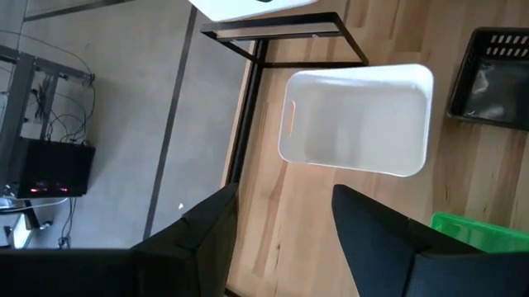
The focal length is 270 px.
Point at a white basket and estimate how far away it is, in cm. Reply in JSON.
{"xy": [359, 120], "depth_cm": 42.8}
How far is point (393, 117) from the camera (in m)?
0.402
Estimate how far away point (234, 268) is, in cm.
52.0
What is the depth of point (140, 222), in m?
2.084
